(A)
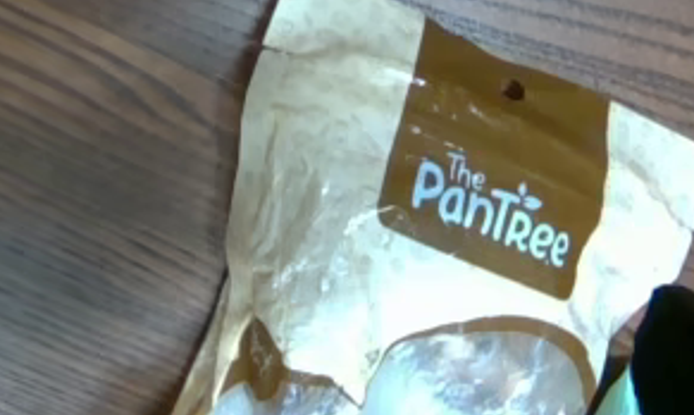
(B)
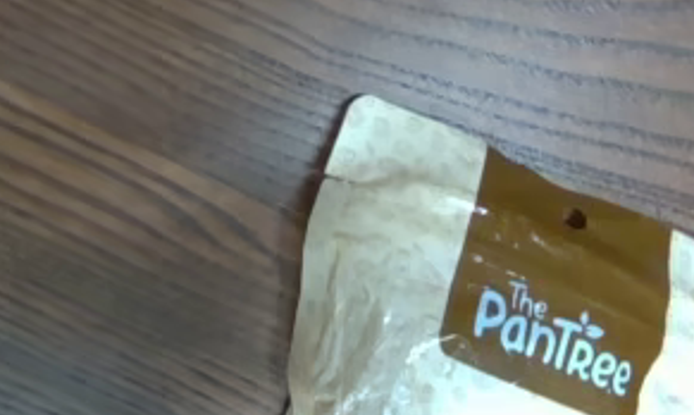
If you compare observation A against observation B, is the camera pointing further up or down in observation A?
down
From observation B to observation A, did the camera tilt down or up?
down
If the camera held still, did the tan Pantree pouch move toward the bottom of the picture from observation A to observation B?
yes
